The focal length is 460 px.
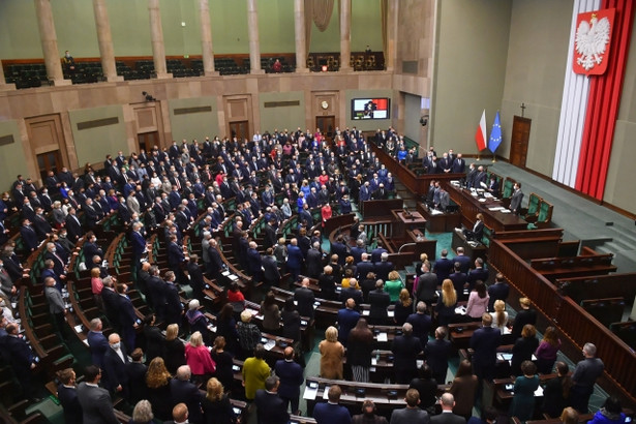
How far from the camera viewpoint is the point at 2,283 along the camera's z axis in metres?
7.93

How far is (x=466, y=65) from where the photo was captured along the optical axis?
756 inches

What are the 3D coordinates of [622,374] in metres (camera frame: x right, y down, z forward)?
(4.28, 2.29, 6.42)

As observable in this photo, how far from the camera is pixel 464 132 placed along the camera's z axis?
20094mm

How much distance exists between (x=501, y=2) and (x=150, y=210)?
15874 mm

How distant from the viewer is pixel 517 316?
264 inches

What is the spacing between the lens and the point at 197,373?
5.82m

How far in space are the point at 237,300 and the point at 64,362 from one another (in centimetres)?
259

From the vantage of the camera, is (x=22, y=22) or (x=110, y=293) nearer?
(x=110, y=293)

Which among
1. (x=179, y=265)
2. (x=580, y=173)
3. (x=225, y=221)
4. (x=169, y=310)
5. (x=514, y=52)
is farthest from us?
(x=514, y=52)

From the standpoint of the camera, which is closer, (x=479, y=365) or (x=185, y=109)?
(x=479, y=365)

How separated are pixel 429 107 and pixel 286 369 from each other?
16739 mm

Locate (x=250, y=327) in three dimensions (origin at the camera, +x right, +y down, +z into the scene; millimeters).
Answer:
(-924, 1584, 6270)

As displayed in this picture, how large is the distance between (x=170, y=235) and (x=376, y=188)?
7.02 meters

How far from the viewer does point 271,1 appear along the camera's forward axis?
26.2 meters

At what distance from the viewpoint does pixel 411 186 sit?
52.4 feet

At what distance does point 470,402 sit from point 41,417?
5.04m

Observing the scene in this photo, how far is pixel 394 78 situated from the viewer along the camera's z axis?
79.7 feet

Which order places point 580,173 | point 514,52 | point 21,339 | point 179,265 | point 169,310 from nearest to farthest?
point 21,339 → point 169,310 → point 179,265 → point 580,173 → point 514,52

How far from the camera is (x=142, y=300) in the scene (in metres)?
8.55

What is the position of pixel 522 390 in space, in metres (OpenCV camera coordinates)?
(2.36, 2.05, 5.25)

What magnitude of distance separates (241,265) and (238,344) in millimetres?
3581

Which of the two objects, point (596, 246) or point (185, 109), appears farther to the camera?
point (185, 109)
